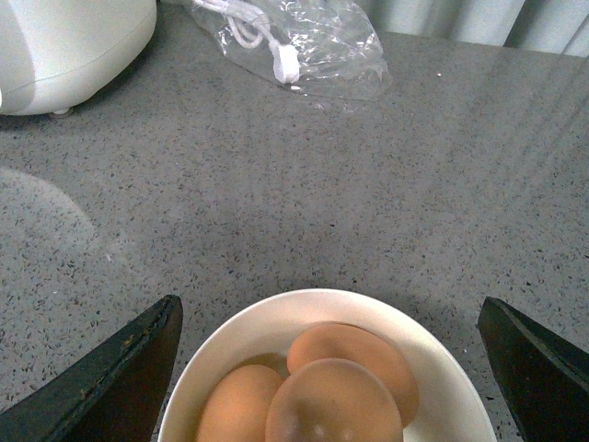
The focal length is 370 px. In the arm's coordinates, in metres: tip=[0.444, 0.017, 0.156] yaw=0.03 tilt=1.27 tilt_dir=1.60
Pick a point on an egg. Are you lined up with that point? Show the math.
Egg: at (351, 343)
Spot straight below the gripper: (306, 411)
Offset right in the picture ≈ 0.016 m
Offset up in the picture ≈ 0.015 m
Picture right, in the arm's axes = (cos(yaw), sin(yaw)) = (cos(0.03), sin(0.03)) = (1.000, 0.030)
Picture up, in the arm's axes = (-sin(yaw), cos(yaw)) = (-0.030, 1.000)
Move = offset right · picture right + offset up · picture up = 0.016 · (1.000, 0.030) + 0.015 · (-0.030, 1.000) = (0.016, 0.015) m
Goal = tip + move = (0.444, 0.017) + (0.016, 0.015) = (0.460, 0.032) m
Distance to move = √(0.016² + 0.015²) = 0.022 m
Lined up (within 0.02 m)? 0.022 ≥ 0.02, so no
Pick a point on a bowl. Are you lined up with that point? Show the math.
Bowl: at (451, 414)
Spot straight below the gripper: (306, 411)
Offset right in the picture ≈ 0.054 m
Offset up in the picture ≈ -0.010 m
Picture right, in the arm's axes = (cos(yaw), sin(yaw)) = (cos(0.03), sin(0.03)) = (1.000, 0.030)
Picture up, in the arm's axes = (-sin(yaw), cos(yaw)) = (-0.030, 1.000)
Move = offset right · picture right + offset up · picture up = 0.054 · (1.000, 0.030) + (-0.010) · (-0.030, 1.000) = (0.054, -0.008) m
Goal = tip + move = (0.444, 0.017) + (0.054, -0.008) = (0.498, 0.009) m
Distance to move = √(0.054² + (-0.008)²) = 0.055 m
Lined up (within 0.02 m)? 0.055 ≥ 0.02, so no
